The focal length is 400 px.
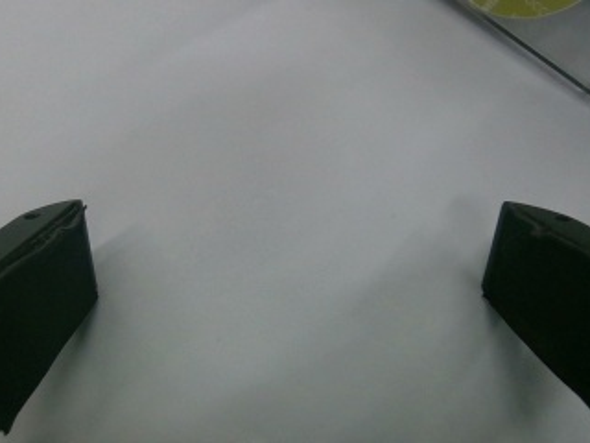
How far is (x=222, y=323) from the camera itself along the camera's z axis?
9.2 cm

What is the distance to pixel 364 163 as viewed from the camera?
112 millimetres

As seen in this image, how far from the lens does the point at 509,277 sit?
81mm

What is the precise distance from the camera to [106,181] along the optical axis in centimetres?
10.4

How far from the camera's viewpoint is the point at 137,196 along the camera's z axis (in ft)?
0.338

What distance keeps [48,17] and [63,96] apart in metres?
0.035

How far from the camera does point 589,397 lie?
65mm

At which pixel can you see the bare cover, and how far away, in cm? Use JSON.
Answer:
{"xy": [288, 229], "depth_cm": 10.3}

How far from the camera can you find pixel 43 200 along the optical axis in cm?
10.1

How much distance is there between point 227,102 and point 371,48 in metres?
0.050

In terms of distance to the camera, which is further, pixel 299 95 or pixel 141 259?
pixel 299 95

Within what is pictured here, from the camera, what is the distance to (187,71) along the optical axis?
12.1cm

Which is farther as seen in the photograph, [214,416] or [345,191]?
[345,191]

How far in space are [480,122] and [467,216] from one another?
0.032 meters

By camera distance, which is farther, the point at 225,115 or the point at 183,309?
the point at 225,115

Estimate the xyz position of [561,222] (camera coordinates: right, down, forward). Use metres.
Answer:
(0.048, 0.000, 0.076)

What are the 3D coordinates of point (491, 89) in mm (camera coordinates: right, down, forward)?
(59, -40, 126)

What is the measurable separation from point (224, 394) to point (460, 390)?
52 millimetres
